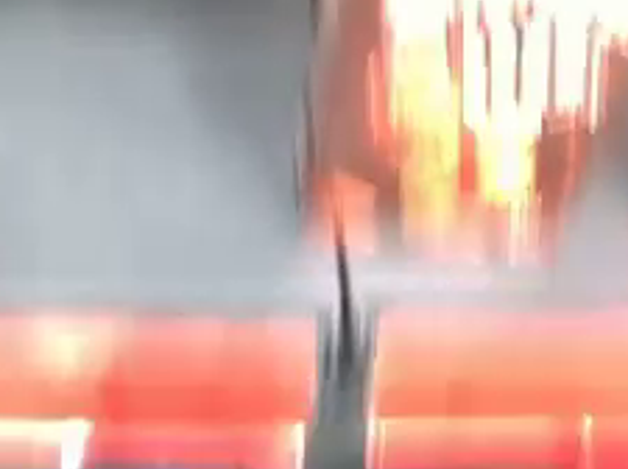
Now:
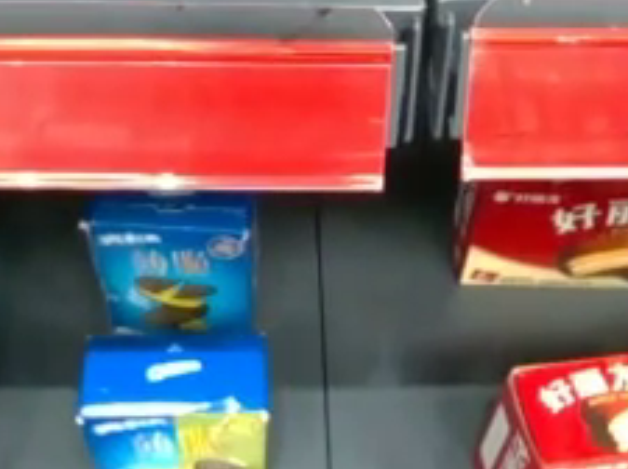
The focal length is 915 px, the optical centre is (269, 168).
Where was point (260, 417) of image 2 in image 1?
out of view
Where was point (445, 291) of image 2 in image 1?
hidden
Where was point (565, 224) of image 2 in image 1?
hidden
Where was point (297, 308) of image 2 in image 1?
hidden
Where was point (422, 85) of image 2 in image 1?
[337, 361]
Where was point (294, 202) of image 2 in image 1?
hidden
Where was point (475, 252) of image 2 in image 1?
hidden
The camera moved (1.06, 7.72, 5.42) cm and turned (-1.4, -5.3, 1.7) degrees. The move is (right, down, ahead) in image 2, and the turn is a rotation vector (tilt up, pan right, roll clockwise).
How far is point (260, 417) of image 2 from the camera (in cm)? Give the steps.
Same point in image 1: out of view, so can't triangulate
Estimated depth ~ 49.2 cm
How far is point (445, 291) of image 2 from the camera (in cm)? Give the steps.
Same point in image 1: hidden, so can't triangulate
Estimated depth ~ 67.4 cm
